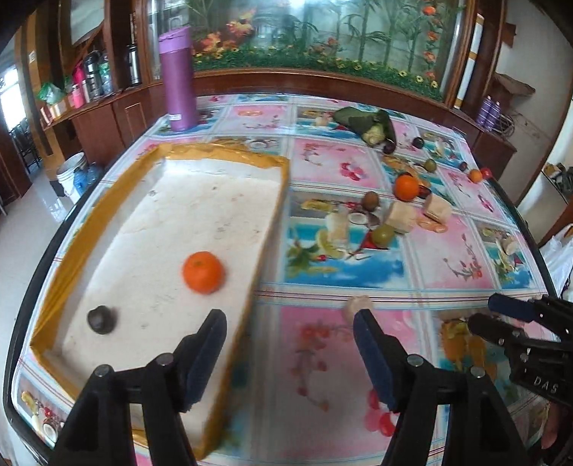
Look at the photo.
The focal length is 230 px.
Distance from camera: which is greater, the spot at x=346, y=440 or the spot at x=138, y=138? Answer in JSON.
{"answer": "spot at x=138, y=138"}

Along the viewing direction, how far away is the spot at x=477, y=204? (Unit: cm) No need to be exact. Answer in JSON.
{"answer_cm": 32}

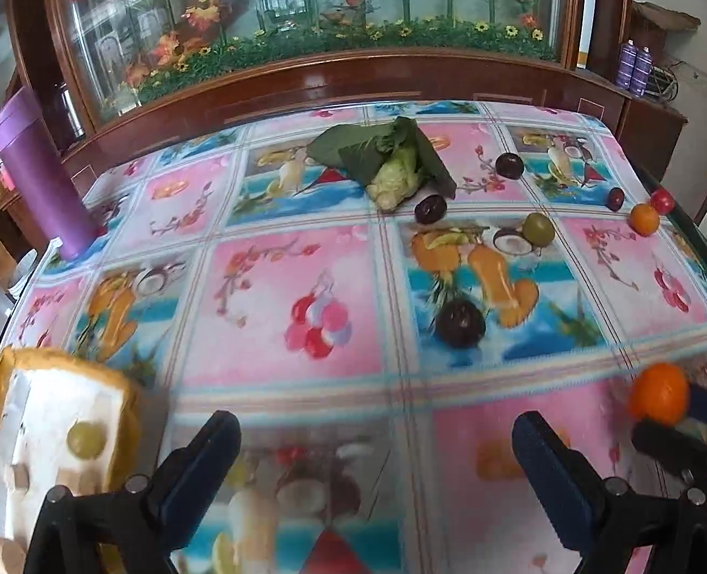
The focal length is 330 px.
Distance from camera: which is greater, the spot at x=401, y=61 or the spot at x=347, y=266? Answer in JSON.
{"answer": "spot at x=401, y=61"}

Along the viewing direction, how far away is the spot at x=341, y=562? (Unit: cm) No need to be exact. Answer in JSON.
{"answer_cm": 11}

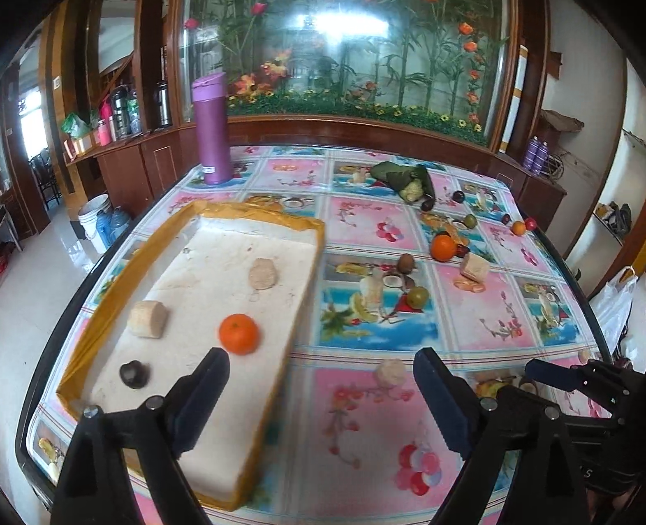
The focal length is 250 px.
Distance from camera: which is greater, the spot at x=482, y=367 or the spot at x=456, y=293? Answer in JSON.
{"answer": "spot at x=456, y=293"}

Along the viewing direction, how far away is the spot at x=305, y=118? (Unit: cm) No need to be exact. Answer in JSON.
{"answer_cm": 111}

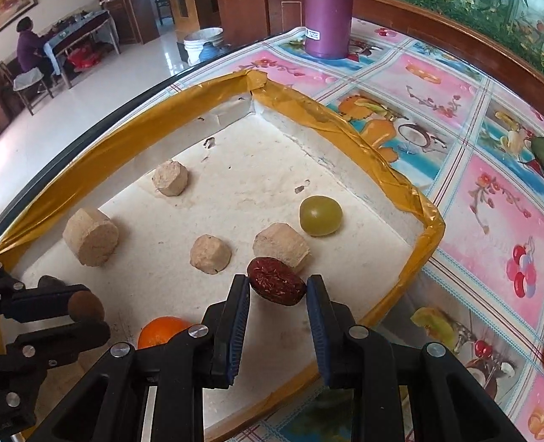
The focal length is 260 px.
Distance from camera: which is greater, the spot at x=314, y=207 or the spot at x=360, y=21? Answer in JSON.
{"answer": "spot at x=360, y=21"}

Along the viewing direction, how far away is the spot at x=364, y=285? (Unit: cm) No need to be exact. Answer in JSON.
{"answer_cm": 14}

